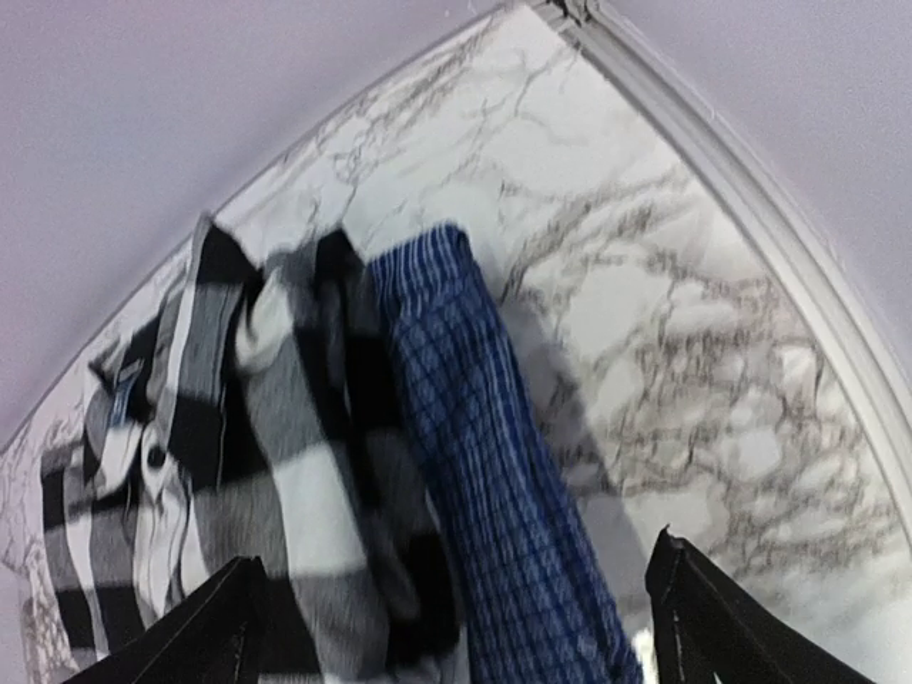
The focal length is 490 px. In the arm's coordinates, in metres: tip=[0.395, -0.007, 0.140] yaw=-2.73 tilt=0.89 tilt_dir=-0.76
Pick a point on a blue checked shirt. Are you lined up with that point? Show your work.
Blue checked shirt: at (567, 623)
Spot straight below the gripper: (572, 538)
Gap right in the picture ≈ 0.012 m
Gap up in the picture ≈ -0.022 m
Picture right, in the arm's axes = (cos(yaw), sin(yaw)) = (cos(-2.73), sin(-2.73)) = (-0.916, -0.400)
Picture up, in the arm's axes = (-sin(yaw), cos(yaw)) = (0.400, -0.916)
Move = gap right × picture right + gap up × picture up = 0.012 × (-0.916, -0.400) + (-0.022) × (0.400, -0.916) = (-0.020, 0.015) m
Goal = tip + move = (0.395, -0.007) + (-0.020, 0.015) = (0.375, 0.008) m
Length of the move = √((-0.020)² + 0.015²) = 0.025 m
Lined up (within 0.02 m)? 0.025 ≥ 0.02, so no
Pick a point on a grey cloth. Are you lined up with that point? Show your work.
Grey cloth: at (242, 435)
Spot straight below the gripper: (572, 538)
Gap right in the picture ≈ -0.085 m
Gap up in the picture ≈ 0.038 m
Picture right, in the arm's axes = (cos(yaw), sin(yaw)) = (cos(-2.73), sin(-2.73)) = (-0.916, -0.400)
Picture up, in the arm's axes = (-sin(yaw), cos(yaw)) = (0.400, -0.916)
Move = gap right × picture right + gap up × picture up = -0.085 × (-0.916, -0.400) + 0.038 × (0.400, -0.916) = (0.093, -0.001) m
Goal = tip + move = (0.395, -0.007) + (0.093, -0.001) = (0.488, -0.008) m
Length of the move = √(0.093² + (-0.001)²) = 0.093 m
Lined up (within 0.02 m)? 0.093 ≥ 0.02, so no
